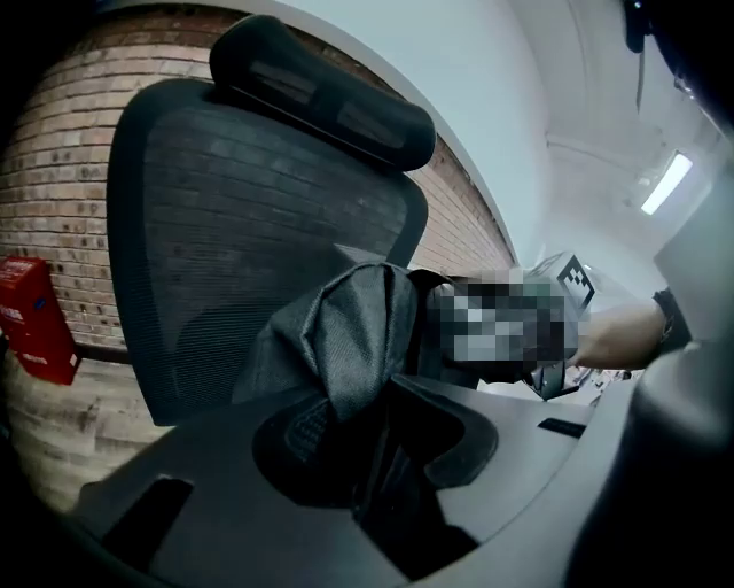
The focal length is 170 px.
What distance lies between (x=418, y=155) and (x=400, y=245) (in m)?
0.174

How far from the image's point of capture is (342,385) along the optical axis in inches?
3.20

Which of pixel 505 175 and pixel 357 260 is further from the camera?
pixel 505 175

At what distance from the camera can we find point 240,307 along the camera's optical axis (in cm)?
20.6

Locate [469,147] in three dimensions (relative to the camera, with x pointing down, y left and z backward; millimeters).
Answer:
(-726, -509, -642)

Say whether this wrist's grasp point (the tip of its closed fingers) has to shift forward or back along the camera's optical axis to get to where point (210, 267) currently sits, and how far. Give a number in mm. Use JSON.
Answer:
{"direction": "forward", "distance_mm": 57}

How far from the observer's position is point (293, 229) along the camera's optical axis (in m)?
0.219

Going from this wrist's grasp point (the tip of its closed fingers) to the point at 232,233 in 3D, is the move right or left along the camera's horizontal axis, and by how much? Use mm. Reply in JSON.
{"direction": "left", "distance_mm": 172}

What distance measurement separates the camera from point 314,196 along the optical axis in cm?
22.0

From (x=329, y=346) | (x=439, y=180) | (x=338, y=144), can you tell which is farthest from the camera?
(x=439, y=180)

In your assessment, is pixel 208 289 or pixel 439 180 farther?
pixel 439 180

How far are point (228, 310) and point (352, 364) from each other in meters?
0.212

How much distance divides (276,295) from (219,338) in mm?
105

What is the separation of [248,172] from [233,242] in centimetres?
8.7

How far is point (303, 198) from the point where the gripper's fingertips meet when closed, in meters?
0.230

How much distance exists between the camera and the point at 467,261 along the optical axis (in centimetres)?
151.9

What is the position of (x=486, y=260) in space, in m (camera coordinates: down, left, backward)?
(-0.377, -1.398, -1.791)

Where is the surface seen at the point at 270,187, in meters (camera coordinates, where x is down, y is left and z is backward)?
(-0.131, 0.123, -0.181)

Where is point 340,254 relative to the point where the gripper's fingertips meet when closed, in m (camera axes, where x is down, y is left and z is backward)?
(-0.115, 0.054, -0.167)

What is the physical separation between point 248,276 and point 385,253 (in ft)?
0.790

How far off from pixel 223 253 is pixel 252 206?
0.068 metres

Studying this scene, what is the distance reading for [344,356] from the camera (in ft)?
0.286

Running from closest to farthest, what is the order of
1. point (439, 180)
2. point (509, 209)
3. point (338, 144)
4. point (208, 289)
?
1. point (208, 289)
2. point (338, 144)
3. point (439, 180)
4. point (509, 209)

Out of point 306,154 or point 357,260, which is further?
point 357,260

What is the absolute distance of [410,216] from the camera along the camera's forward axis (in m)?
0.333

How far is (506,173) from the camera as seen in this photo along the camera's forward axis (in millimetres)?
916

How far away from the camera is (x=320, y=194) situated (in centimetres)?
22.4
